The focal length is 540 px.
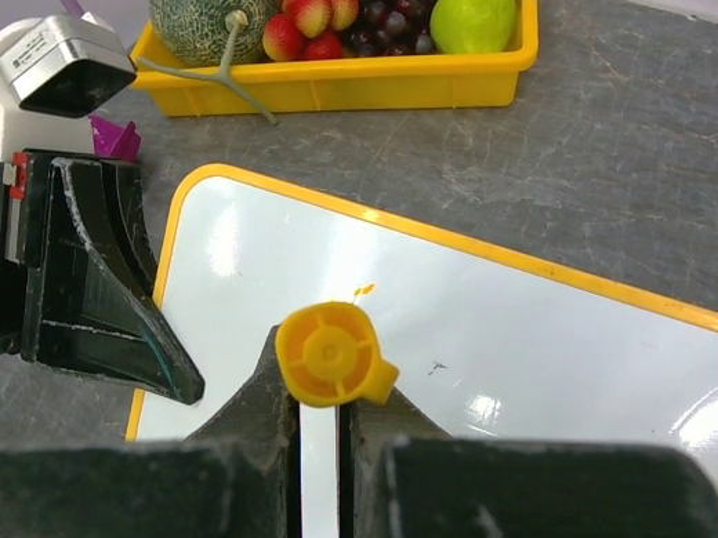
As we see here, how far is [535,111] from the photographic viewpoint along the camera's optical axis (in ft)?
1.557

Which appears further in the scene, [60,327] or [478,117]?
[478,117]

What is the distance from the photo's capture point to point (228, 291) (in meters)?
0.241

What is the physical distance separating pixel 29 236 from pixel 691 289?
0.396 meters

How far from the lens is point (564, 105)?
47.2cm

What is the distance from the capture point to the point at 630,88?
0.470 metres

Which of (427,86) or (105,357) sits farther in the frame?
(427,86)

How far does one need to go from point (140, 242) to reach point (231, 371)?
8.5 cm

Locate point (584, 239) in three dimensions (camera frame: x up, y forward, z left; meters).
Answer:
(0.022, 0.403, -0.165)

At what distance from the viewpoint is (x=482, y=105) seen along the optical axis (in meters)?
0.479

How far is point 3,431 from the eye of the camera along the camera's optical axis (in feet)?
1.284

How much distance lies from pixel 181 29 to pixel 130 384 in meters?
0.357

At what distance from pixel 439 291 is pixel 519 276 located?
2.9cm

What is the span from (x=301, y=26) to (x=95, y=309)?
1.097 ft

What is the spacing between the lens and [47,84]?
0.729 feet

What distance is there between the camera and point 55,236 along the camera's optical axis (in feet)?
0.778

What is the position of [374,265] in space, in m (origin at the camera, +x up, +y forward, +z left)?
(0.001, 0.214, -0.006)

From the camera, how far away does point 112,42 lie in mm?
242

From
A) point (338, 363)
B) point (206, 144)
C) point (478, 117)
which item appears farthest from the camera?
point (206, 144)

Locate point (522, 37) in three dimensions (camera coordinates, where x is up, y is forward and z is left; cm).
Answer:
(18.4, 43.7, -13.0)

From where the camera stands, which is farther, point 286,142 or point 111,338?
point 286,142

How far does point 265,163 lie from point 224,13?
0.139 meters

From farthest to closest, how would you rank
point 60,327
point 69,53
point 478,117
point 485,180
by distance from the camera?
point 478,117
point 485,180
point 60,327
point 69,53
